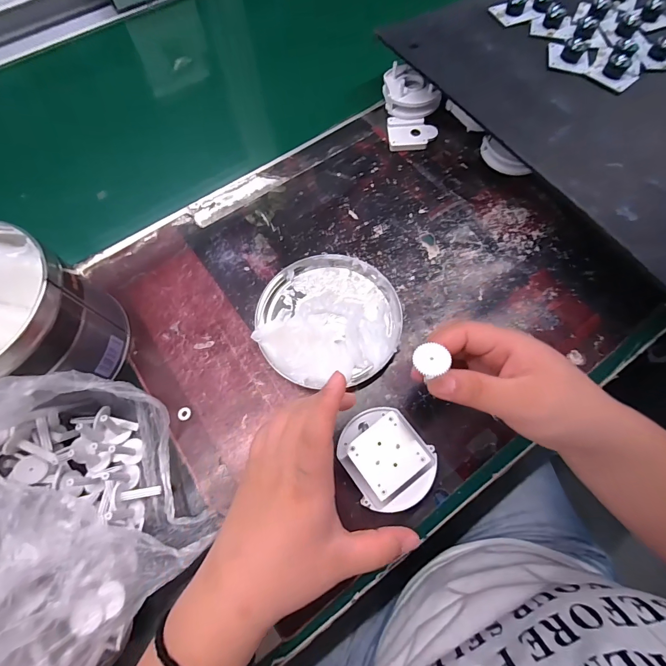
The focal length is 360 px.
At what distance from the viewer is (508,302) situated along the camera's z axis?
33.1cm

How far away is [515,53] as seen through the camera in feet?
1.270

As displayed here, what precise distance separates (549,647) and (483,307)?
0.240 meters

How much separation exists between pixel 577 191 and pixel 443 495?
0.278m

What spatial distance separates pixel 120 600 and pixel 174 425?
117 mm

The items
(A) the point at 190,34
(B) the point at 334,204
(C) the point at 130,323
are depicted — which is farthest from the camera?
(A) the point at 190,34

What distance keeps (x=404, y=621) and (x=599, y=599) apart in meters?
0.182

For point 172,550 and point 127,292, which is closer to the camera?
point 172,550

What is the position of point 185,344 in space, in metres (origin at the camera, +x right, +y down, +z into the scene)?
(-0.134, 0.011, 0.326)

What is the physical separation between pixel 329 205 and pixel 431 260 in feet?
0.406

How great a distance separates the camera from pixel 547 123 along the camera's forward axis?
0.349 metres

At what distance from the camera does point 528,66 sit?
1.233 ft

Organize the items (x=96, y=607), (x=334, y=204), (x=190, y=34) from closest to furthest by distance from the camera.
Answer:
(x=96, y=607) < (x=334, y=204) < (x=190, y=34)

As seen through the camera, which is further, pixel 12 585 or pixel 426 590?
pixel 426 590

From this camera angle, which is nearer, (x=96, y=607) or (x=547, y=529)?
(x=96, y=607)

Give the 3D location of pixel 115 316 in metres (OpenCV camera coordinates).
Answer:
(-0.194, -0.015, 0.319)

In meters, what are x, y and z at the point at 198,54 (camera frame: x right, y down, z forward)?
(-0.251, -0.522, 0.670)

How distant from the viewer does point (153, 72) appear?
63.6 cm

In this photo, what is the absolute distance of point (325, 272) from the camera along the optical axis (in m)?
0.350

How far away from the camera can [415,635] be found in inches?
12.12

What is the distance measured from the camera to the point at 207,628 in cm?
18.3

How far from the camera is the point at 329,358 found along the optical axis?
300mm

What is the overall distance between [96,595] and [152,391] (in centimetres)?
14.2
